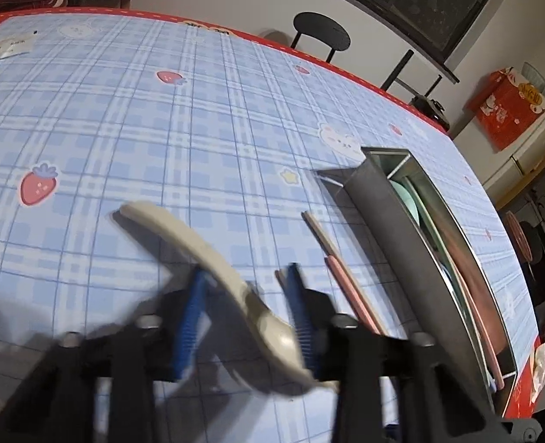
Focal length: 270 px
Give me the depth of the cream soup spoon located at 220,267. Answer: About 11.9cm.
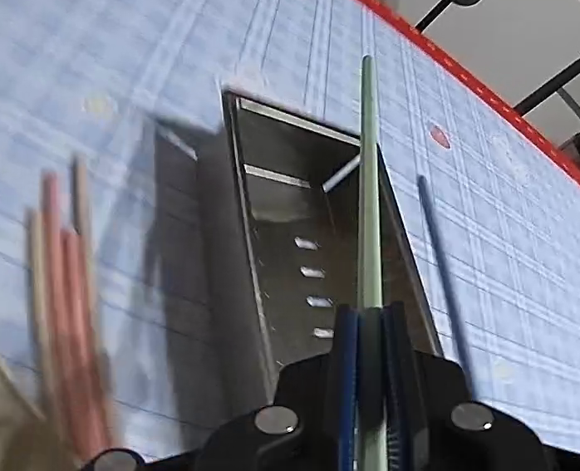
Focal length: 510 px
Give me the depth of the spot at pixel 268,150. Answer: About 25.5cm.
